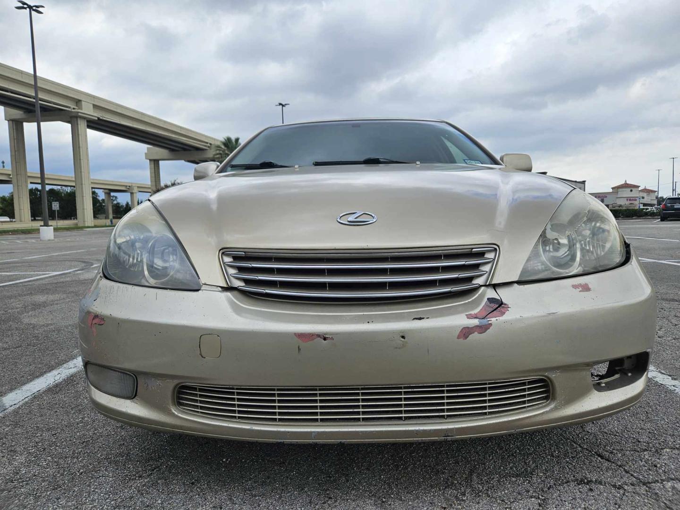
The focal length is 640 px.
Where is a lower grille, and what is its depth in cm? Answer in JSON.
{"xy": [364, 402], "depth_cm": 189.8}
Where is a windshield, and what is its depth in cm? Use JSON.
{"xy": [358, 145], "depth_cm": 335.3}
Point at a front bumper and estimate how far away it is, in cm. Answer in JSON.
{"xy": [369, 351], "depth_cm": 183.5}
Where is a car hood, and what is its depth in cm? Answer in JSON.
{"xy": [372, 191], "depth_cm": 224.5}
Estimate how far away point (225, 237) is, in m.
2.076
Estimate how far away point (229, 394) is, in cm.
194.0
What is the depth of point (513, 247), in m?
2.017
